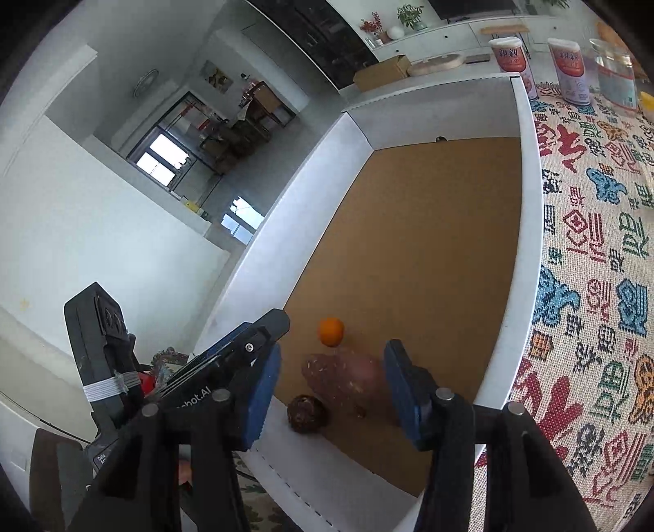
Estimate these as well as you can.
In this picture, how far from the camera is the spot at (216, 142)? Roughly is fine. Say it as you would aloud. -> Three hundred ninety-three centimetres.
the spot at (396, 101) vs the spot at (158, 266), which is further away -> The spot at (158, 266).
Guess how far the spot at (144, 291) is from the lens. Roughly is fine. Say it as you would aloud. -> One hundred sixty-four centimetres.
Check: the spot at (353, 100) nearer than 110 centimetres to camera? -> No.
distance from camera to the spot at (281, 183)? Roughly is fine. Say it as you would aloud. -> Two hundred twenty-seven centimetres.
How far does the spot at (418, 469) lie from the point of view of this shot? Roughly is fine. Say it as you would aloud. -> Fifteen centimetres.
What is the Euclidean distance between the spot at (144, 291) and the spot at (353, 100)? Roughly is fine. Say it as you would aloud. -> Two hundred eighty-seven centimetres.
